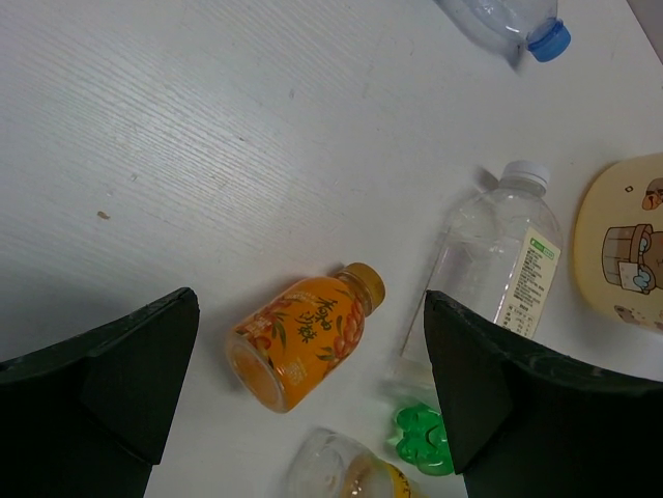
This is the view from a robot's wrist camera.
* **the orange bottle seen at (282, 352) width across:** 0.059 metres
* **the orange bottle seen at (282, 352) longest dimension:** 0.122 metres
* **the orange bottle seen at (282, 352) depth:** 0.238 metres
